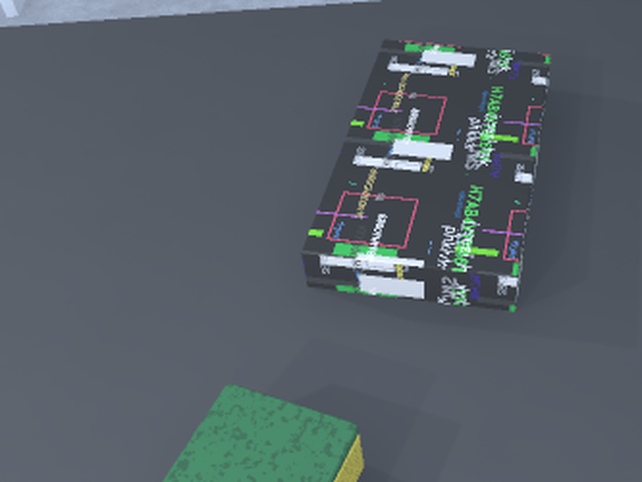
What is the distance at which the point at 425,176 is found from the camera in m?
0.562

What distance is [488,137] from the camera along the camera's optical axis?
0.582 m

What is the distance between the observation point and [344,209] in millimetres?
549

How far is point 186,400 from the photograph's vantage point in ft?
1.651

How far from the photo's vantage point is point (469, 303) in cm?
52.1

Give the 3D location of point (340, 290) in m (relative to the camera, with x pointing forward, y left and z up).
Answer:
(0.544, -0.013, -0.030)

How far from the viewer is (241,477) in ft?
1.382

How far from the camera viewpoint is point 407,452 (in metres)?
0.461

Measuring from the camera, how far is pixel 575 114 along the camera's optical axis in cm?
63.9

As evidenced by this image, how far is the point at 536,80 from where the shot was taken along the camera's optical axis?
0.621 metres
